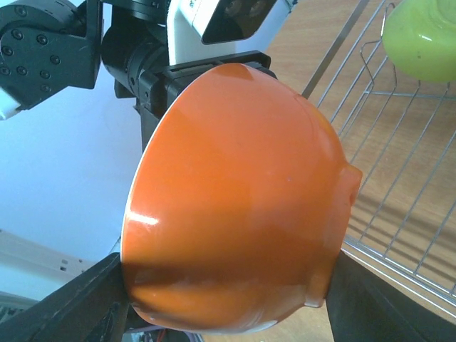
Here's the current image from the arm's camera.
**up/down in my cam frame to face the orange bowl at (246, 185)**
up

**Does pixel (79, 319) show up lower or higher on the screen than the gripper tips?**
lower

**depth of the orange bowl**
7.9 cm

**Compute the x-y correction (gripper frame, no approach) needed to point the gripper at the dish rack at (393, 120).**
right by 22.4 cm, down by 3.3 cm

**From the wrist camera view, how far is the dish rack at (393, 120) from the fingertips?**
37.5 cm

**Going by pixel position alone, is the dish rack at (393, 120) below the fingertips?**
no

